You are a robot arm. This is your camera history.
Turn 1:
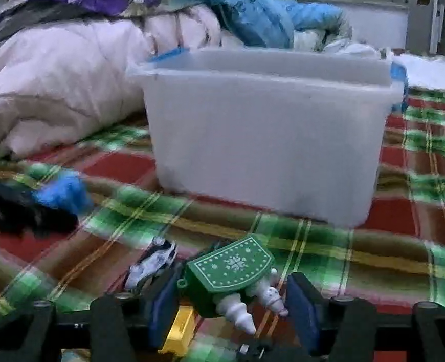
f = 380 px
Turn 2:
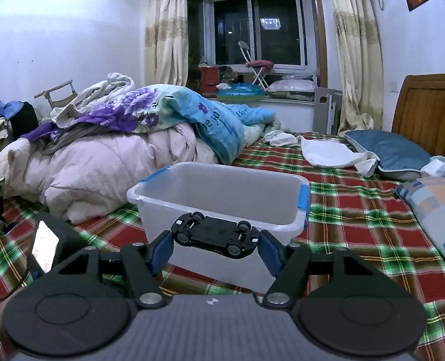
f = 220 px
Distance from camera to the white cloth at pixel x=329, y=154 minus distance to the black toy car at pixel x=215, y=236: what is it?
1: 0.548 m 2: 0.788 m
2
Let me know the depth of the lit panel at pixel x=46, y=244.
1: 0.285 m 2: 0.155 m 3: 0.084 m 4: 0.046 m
2
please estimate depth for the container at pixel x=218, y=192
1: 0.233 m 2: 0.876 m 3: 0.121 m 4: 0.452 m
4
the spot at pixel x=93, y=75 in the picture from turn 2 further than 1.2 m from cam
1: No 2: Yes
2
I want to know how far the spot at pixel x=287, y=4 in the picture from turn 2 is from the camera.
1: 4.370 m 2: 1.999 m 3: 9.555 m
2
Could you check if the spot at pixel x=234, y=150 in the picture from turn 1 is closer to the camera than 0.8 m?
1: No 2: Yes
2
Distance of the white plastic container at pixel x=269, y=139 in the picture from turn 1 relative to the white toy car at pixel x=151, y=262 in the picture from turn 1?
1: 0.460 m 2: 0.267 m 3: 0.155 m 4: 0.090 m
3
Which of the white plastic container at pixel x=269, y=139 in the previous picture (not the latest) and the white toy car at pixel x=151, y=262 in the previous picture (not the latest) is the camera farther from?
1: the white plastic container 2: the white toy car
1
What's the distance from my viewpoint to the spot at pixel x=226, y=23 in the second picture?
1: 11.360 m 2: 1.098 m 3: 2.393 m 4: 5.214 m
3
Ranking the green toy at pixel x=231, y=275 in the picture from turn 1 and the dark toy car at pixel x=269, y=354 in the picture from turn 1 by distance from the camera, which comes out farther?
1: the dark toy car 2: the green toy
1
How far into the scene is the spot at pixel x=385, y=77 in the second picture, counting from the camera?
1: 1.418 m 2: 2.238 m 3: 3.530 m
1
